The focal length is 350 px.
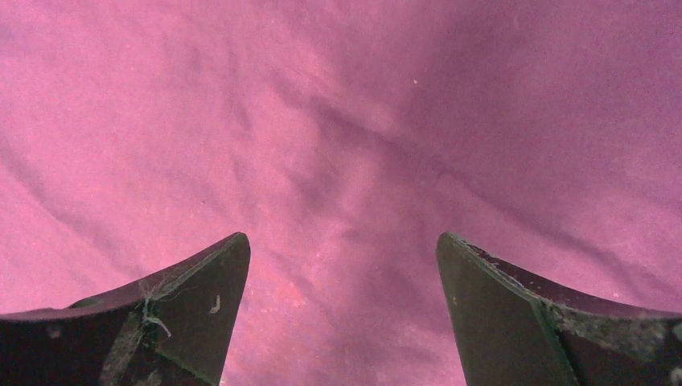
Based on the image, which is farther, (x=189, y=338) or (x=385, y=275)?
(x=385, y=275)

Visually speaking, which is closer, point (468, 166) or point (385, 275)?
point (468, 166)

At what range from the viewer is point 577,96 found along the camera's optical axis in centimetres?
19.2

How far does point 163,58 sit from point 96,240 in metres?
0.141

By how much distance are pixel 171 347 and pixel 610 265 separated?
9.36 inches

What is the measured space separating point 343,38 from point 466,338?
167 mm

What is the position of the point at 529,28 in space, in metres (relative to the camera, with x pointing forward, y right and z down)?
(0.188, 0.101, -0.090)

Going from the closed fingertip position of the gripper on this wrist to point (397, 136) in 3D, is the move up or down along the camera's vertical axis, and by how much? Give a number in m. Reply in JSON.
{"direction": "up", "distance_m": 0.053}

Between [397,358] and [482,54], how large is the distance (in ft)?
0.662

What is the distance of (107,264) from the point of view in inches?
10.02

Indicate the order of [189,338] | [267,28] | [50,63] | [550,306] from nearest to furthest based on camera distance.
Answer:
[550,306] → [189,338] → [267,28] → [50,63]

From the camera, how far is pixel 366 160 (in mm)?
214

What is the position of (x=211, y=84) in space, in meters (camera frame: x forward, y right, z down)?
(0.217, -0.083, -0.068)

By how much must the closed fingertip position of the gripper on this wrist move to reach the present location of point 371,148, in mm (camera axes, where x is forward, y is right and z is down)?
(63, 18, -46)

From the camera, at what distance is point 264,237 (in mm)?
234

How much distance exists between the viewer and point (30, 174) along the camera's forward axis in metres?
0.247

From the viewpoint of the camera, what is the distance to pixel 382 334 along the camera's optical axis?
23.9cm

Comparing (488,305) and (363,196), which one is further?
(363,196)

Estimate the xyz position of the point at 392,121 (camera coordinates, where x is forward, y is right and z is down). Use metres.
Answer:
(0.207, 0.029, -0.043)

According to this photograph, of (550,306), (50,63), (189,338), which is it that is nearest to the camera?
(550,306)

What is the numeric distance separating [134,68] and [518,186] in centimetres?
24.9

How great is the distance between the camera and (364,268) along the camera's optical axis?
0.753 feet

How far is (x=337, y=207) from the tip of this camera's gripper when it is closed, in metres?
0.074

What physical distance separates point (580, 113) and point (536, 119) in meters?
0.023

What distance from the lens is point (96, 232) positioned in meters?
0.250

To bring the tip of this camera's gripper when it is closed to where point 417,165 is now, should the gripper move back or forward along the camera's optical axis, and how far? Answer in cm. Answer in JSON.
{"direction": "forward", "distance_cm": 6.1}

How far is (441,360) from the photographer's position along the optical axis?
0.779ft
